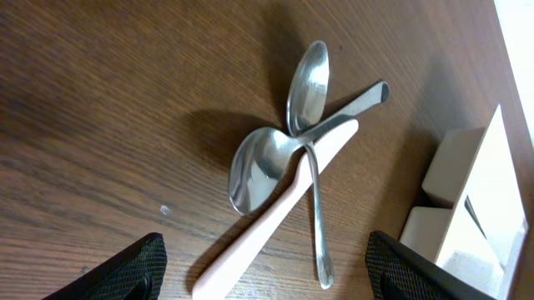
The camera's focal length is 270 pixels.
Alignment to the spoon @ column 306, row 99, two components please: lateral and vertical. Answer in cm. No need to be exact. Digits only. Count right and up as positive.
2, 3

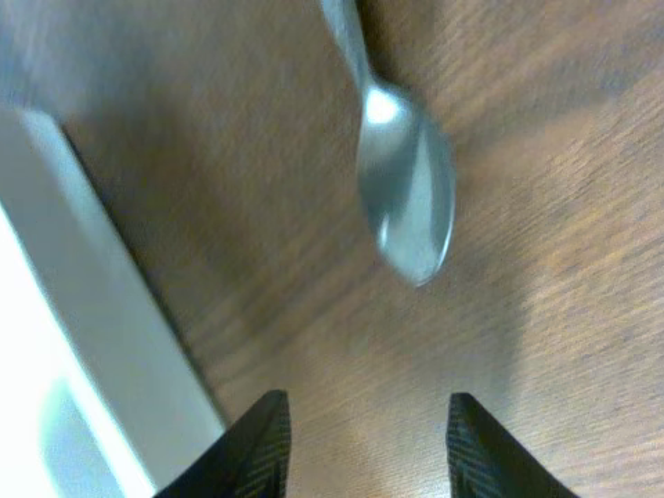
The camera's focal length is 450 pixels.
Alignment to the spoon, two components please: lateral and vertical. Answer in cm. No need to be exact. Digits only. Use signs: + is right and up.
1, 5

